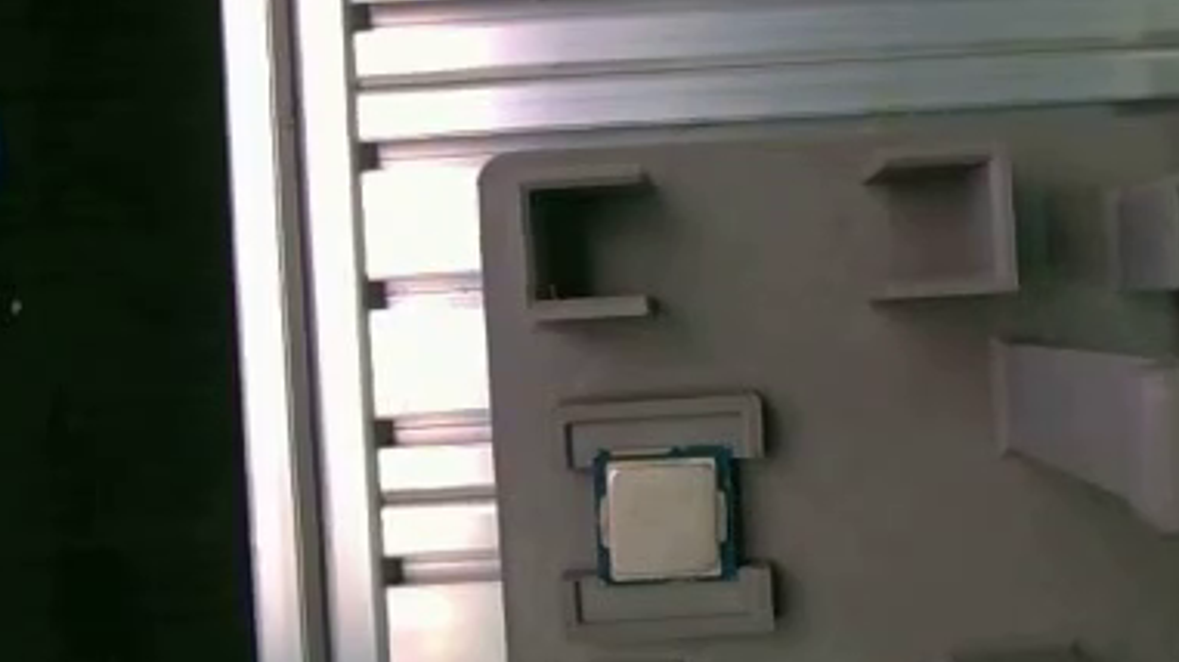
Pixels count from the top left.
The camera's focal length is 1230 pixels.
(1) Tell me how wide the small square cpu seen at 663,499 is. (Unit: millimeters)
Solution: 36
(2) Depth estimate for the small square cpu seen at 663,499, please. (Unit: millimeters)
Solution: 332
